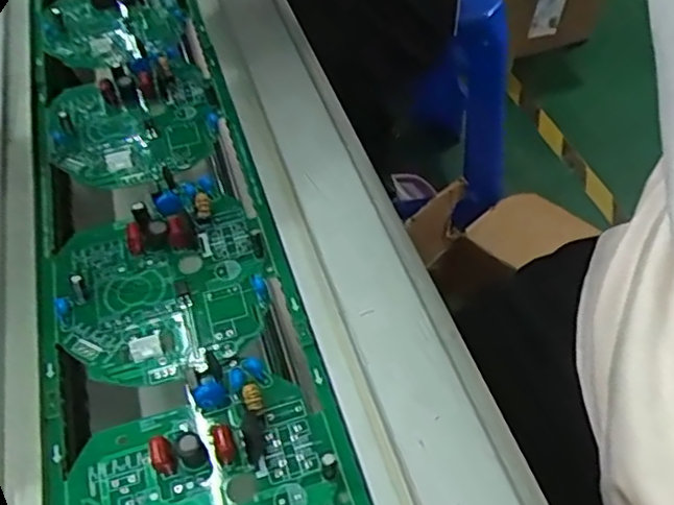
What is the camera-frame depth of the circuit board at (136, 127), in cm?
31.8
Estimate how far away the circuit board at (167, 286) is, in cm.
25.4
